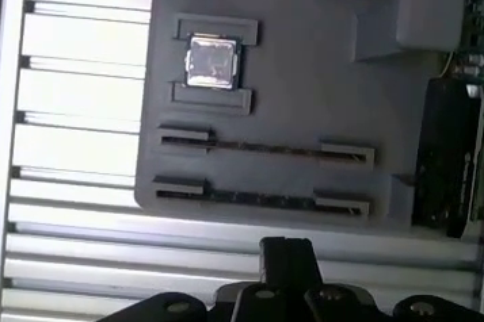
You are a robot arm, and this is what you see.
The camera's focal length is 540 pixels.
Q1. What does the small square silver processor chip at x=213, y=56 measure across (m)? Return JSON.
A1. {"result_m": 0.034}

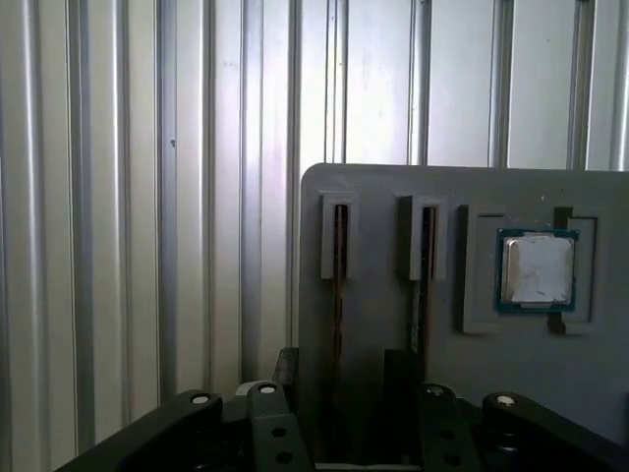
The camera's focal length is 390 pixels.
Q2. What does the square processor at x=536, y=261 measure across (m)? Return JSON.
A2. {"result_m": 0.035}

